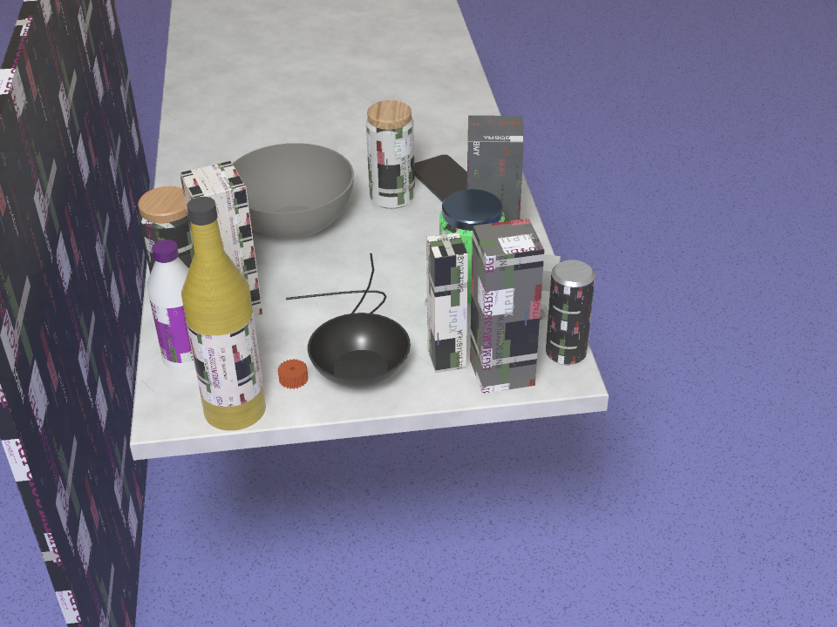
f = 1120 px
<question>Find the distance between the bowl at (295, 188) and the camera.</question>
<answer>1.73m</answer>
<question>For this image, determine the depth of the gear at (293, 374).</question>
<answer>1.40m</answer>
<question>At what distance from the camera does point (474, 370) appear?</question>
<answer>1.42m</answer>
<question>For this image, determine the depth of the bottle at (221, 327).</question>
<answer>1.25m</answer>
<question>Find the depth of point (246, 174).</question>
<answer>1.70m</answer>
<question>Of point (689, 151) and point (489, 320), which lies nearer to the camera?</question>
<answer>point (489, 320)</answer>
